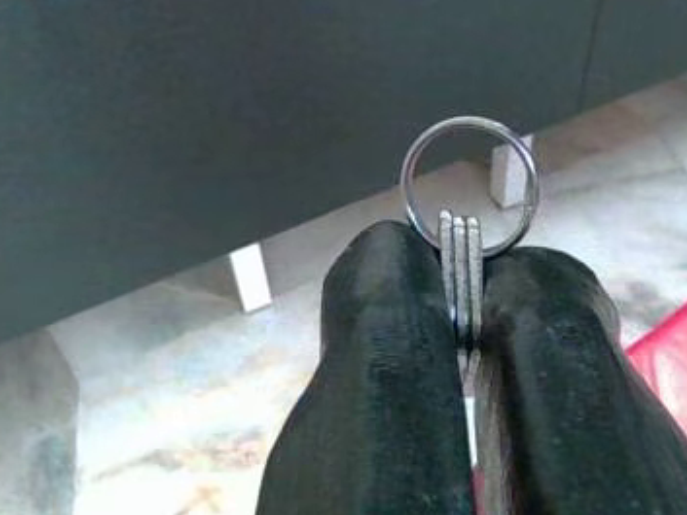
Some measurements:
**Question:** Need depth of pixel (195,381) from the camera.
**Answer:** 99.7 centimetres, roughly.

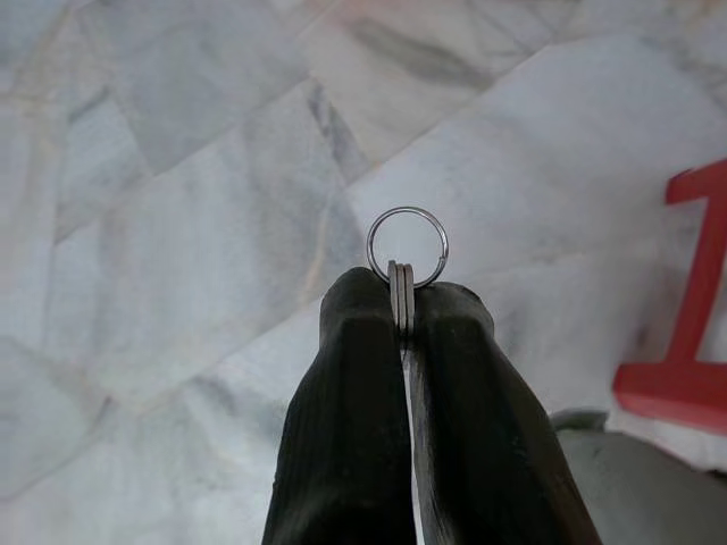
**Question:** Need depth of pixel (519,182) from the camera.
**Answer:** 68.4 centimetres, roughly.

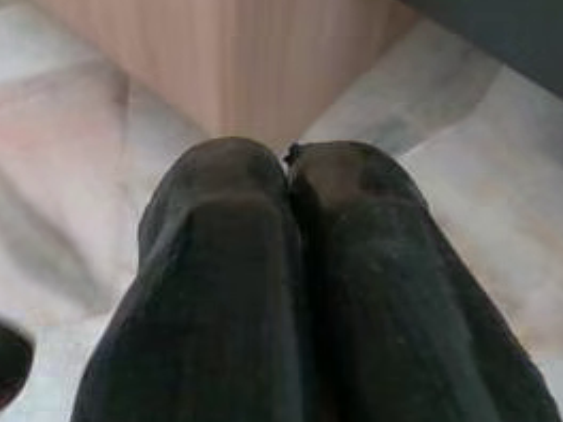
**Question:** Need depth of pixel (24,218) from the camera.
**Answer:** 91.6 centimetres, roughly.

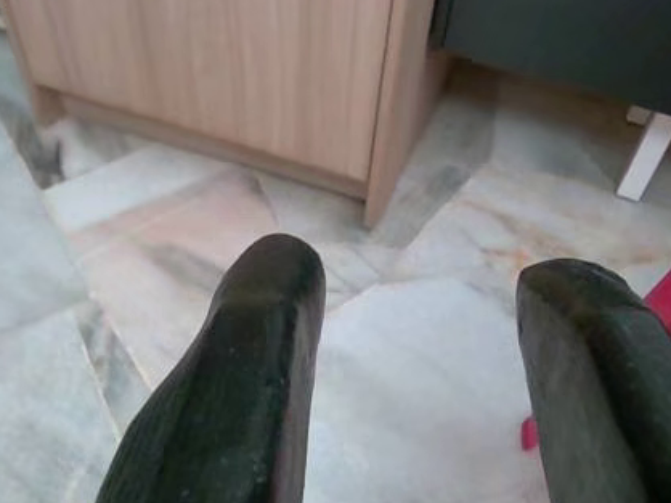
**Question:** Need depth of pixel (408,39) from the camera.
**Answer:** 80.1 centimetres, roughly.

